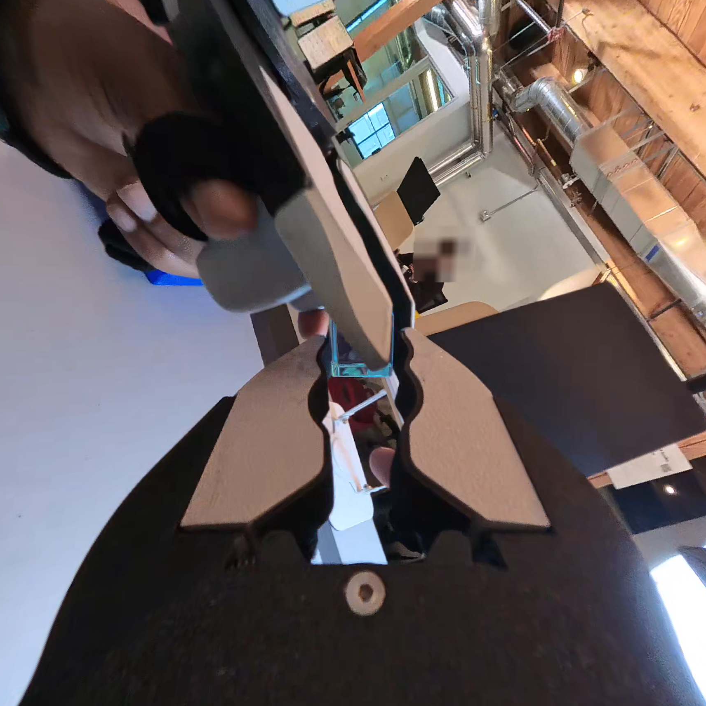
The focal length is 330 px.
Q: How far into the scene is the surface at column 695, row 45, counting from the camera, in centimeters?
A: 244.3 cm
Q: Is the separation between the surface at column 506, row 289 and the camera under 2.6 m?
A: No
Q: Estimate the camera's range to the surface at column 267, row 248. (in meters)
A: 0.109 m
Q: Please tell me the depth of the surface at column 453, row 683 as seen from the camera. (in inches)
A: 1.6 in
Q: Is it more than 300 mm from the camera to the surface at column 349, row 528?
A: Yes
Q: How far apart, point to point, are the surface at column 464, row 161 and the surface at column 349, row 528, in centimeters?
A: 562.6 cm
